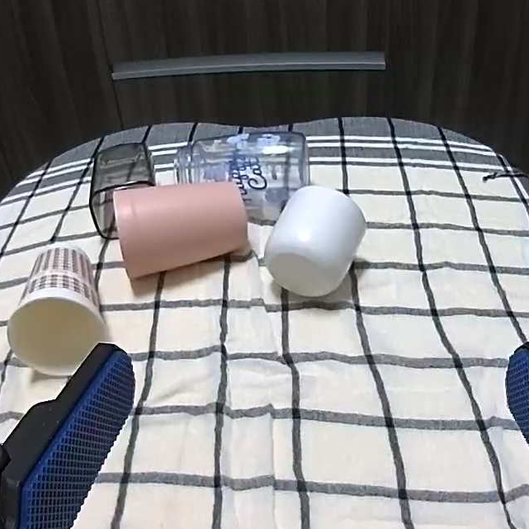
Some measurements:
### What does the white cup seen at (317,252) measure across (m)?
0.064 meters

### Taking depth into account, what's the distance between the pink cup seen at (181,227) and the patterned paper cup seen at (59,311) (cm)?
12.0 centimeters

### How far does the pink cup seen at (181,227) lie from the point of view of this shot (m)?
0.388 meters

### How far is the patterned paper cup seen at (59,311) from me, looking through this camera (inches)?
11.9 inches

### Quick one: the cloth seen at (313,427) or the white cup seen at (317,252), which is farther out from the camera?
the white cup

